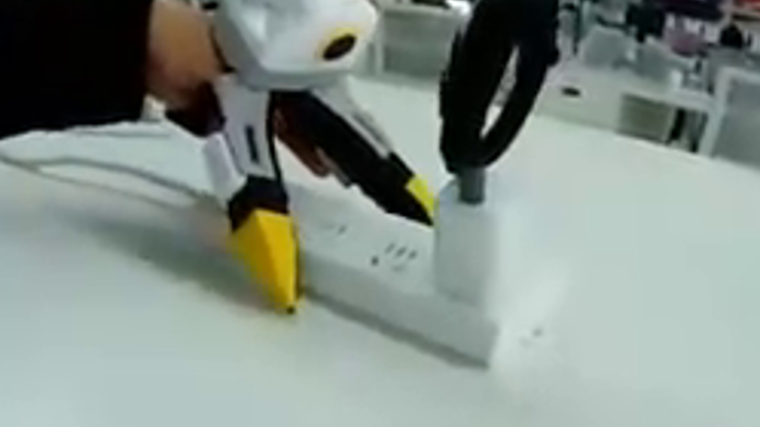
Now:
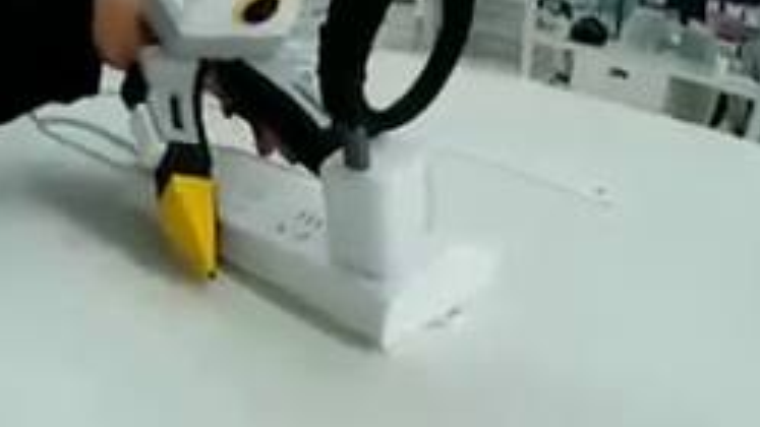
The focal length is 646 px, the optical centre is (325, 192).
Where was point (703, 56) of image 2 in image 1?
[658, 72]
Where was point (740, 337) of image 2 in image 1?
[640, 350]
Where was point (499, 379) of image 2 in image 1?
[357, 394]
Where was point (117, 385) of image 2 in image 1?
out of view
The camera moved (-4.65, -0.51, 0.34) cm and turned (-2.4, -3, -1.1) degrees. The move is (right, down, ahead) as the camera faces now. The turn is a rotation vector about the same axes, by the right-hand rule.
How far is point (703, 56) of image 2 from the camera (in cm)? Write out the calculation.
Match in image 1: (658, 72)
Lens distortion: too large to triangulate
Estimated depth: about 267.0 cm
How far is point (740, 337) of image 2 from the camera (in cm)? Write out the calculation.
Match in image 1: (640, 350)
Lens distortion: too large to triangulate
Estimated depth: about 29.1 cm
